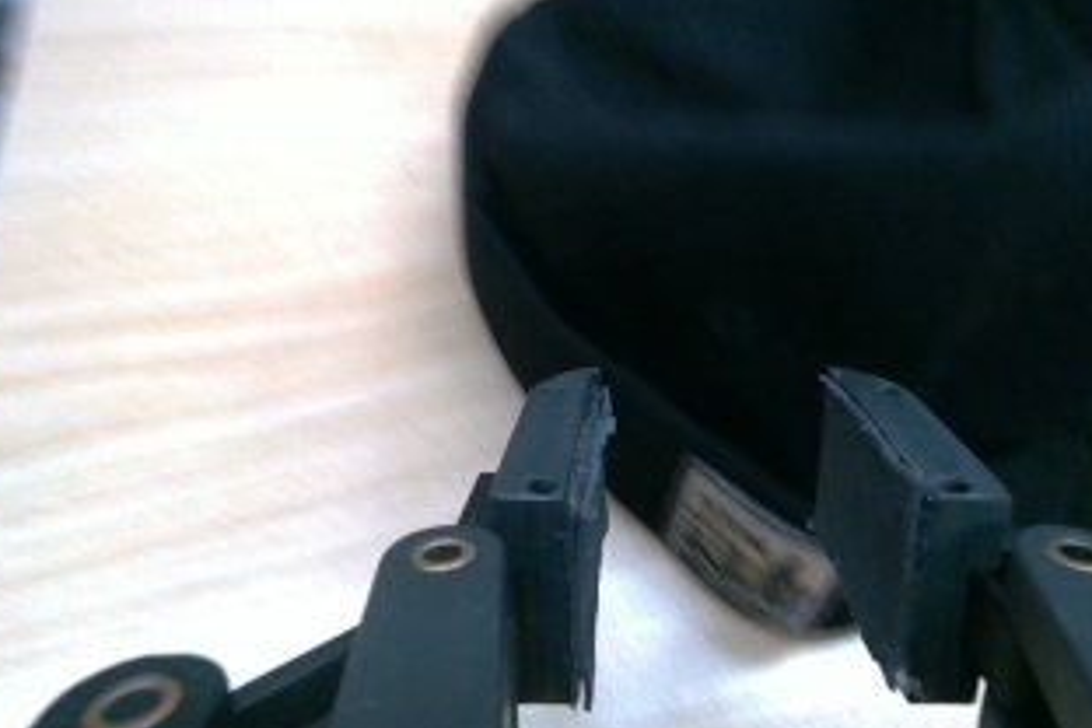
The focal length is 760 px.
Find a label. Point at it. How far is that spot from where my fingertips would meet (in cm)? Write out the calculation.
Where the fingertips would meet: at (667, 355), depth ≈ 10.8 cm
Label: at (750, 554), depth ≈ 13.9 cm
Ahead = object depth - fingertip depth = 13.9 - 10.8 = 3.1 cm
Right of the fingertips ≈ 1.7 cm
Down from the fingertips ≈ 3.5 cm
Total distance = √(ahead² + right² + down²) = √(3.1² + 1.7² + 3.5²) = 5.0 cm
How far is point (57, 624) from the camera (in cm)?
14.1
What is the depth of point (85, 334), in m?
0.17
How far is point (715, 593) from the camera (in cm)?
15.6
